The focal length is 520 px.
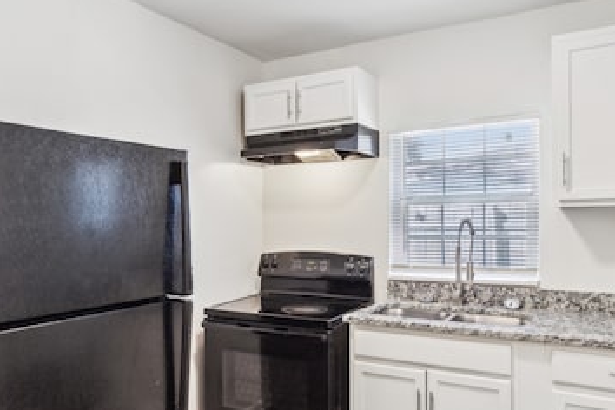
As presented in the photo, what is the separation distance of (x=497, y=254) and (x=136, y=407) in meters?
2.10

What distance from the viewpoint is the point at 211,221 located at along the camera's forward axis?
122 inches

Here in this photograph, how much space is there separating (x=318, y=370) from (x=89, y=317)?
1.42 metres

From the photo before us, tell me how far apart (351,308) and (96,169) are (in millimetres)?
1929

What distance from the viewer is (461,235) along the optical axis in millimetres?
2971

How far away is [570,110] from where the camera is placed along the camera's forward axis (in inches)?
93.7

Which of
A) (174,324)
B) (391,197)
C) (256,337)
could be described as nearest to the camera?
(174,324)

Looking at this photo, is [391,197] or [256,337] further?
[391,197]

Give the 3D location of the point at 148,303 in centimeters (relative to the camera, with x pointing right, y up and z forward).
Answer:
(-49, -30, 158)

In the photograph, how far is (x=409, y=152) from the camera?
125 inches

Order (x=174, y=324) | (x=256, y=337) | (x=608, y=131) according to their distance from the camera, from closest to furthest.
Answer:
(x=174, y=324) → (x=608, y=131) → (x=256, y=337)

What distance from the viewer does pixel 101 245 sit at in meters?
1.44

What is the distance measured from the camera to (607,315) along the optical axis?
2526 mm

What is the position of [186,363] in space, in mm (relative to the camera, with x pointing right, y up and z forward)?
(-389, -514, 1643)

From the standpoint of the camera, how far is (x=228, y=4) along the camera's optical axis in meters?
2.69

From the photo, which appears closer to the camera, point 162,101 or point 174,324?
point 174,324

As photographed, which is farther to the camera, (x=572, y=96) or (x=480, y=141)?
(x=480, y=141)

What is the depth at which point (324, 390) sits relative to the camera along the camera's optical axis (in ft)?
8.31

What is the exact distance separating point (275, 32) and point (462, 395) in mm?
2214

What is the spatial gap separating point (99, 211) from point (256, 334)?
4.83 feet

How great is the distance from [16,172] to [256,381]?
184 centimetres

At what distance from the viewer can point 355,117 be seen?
2.96 metres

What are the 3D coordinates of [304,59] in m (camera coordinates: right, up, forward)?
(-0.02, 0.97, 3.51)
